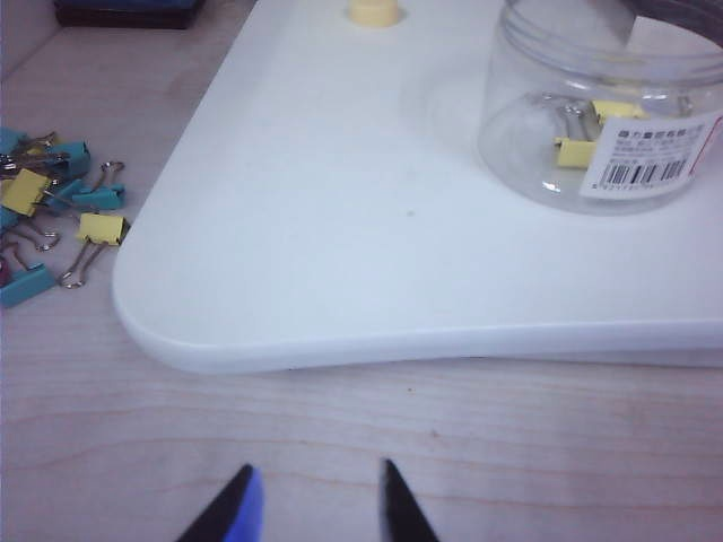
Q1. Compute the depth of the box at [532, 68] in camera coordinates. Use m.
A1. The camera sees the box at [532, 68] at a depth of 0.194 m.

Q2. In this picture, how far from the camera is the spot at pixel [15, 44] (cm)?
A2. The distance between the lens and the spot at pixel [15, 44] is 43.2 cm.

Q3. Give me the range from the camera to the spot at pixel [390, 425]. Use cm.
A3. The spot at pixel [390, 425] appears at a camera distance of 21.3 cm.

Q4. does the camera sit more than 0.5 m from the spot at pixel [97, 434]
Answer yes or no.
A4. no

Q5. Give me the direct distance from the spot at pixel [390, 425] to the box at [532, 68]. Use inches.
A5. The direct distance between the spot at pixel [390, 425] and the box at [532, 68] works out to 6.0 in.

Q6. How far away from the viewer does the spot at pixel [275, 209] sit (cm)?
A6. The range from the camera to the spot at pixel [275, 209] is 22.2 cm.

